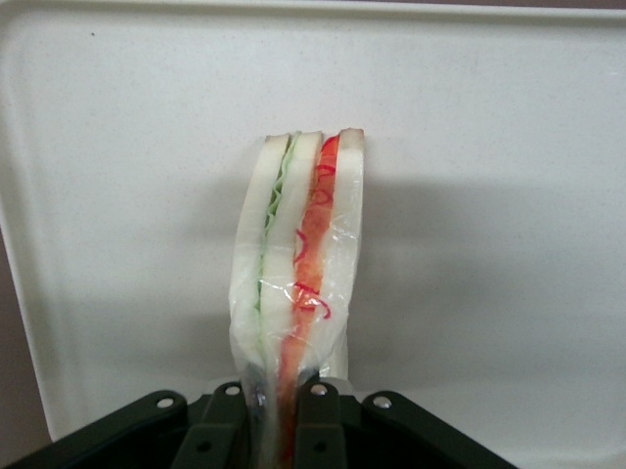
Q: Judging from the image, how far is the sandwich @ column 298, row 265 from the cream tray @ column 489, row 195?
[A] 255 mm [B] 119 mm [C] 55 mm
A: [B]
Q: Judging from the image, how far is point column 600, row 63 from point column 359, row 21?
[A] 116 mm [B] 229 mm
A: [A]
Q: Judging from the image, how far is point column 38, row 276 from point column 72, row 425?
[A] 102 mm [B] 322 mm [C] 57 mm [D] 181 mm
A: [A]
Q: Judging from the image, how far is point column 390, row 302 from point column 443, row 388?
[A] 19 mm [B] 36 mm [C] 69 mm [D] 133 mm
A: [C]
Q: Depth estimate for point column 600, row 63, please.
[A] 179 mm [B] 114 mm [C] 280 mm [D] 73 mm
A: [A]
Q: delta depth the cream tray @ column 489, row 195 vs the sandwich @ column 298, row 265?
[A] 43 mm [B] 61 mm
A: [B]
